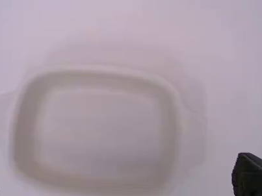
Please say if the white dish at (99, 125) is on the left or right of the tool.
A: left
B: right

A

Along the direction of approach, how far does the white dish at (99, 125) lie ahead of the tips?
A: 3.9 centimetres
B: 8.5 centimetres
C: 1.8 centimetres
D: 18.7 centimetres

D

